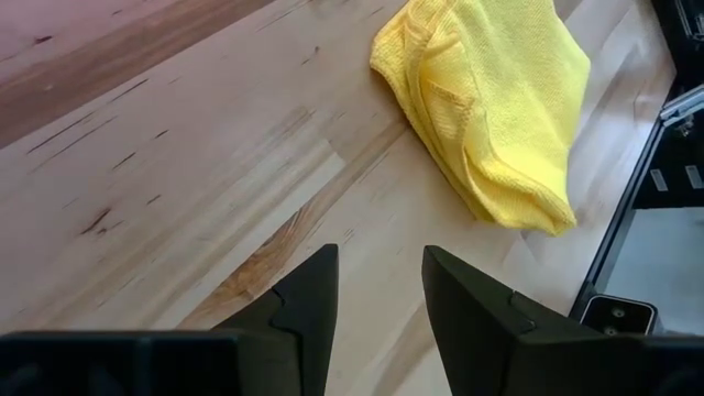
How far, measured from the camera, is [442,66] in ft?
0.668

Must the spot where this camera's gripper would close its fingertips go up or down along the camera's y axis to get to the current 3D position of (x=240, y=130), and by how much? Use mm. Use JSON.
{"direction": "up", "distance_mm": 53}

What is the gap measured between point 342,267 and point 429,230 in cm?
6.7

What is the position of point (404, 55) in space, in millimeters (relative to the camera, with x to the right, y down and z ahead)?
(30, -87, 212)

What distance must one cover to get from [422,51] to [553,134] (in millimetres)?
137

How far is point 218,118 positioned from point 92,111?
4.8cm

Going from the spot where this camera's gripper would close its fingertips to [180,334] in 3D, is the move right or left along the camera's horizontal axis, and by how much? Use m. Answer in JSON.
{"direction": "left", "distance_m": 0.027}

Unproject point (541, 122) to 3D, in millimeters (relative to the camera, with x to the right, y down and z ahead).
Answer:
(141, -60, 267)

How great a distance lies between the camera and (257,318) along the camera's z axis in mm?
61

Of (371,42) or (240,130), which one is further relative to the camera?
(371,42)

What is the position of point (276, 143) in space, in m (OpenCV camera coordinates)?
(-0.039, -0.029, 0.180)

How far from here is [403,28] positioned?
21.6 cm

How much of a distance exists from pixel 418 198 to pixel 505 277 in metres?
0.102

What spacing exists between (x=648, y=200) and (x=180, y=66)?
0.749m

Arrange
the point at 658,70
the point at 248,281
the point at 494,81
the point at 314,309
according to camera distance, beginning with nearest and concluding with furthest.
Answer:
1. the point at 314,309
2. the point at 248,281
3. the point at 494,81
4. the point at 658,70

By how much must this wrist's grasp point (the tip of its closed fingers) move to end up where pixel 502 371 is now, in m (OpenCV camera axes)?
(0.016, 0.010, -0.048)

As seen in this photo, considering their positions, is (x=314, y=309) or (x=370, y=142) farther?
(x=370, y=142)

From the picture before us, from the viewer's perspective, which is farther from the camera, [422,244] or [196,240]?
[422,244]

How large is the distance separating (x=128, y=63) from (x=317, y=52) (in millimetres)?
91

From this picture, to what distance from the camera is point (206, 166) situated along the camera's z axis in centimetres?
16.1

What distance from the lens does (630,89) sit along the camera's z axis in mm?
407

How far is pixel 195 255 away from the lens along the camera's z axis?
15.7cm

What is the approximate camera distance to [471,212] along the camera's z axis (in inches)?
9.89

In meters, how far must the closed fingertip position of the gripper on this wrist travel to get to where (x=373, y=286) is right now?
0.099

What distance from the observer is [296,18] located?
0.621 ft

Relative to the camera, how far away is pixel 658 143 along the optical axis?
1.440ft

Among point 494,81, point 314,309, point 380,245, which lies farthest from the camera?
point 494,81
